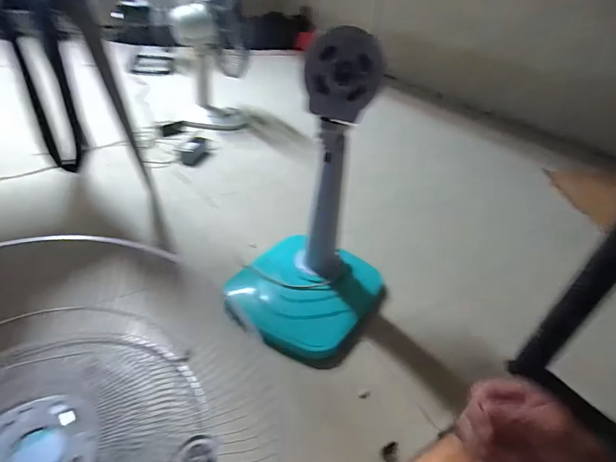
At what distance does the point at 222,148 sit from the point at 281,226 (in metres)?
0.50

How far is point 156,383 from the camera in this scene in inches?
20.61

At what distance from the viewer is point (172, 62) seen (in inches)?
84.67

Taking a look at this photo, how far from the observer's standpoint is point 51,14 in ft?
2.31

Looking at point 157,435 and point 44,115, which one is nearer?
point 157,435

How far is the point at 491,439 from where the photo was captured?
311 millimetres

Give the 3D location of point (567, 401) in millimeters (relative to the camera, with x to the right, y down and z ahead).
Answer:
(441, 289, 603)

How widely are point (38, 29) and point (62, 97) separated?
0.13m

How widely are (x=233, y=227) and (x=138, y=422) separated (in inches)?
20.69

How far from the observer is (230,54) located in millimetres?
1388

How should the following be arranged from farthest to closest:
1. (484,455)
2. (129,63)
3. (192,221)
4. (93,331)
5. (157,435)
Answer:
(129,63) → (192,221) → (93,331) → (157,435) → (484,455)

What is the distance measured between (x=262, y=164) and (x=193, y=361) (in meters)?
0.73

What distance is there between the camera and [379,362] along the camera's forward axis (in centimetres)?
61.7

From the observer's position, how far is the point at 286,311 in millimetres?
667

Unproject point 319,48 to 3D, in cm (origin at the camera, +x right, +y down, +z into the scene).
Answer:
(1.6, -25.6, 49.6)

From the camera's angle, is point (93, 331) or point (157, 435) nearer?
point (157, 435)

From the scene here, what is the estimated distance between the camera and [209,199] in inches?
38.95

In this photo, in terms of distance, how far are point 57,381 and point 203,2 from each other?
1.33 metres

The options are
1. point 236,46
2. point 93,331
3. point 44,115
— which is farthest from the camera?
point 236,46

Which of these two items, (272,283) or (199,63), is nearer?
(272,283)

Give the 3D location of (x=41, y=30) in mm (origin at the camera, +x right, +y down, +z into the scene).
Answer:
(-524, -395, 700)

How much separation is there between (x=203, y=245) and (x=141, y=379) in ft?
1.25

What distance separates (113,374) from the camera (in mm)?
503
